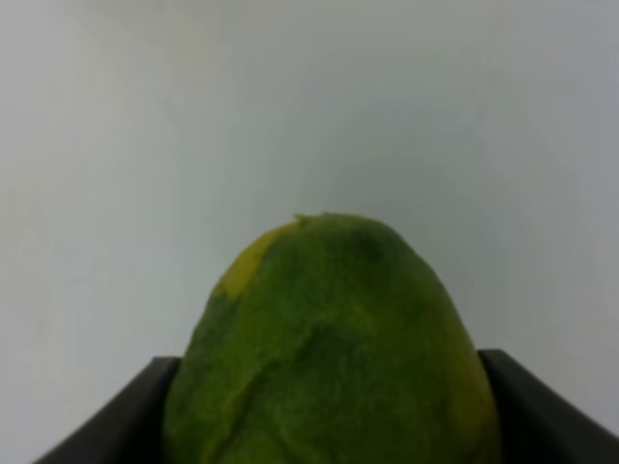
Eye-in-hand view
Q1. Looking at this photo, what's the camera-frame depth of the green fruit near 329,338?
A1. 8.6 centimetres

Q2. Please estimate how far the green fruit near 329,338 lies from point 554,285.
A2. 13.5 centimetres

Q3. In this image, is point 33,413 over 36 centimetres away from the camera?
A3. No

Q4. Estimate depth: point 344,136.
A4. 17.9 centimetres

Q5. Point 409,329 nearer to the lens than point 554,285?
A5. Yes

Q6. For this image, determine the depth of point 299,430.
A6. 8.0 centimetres

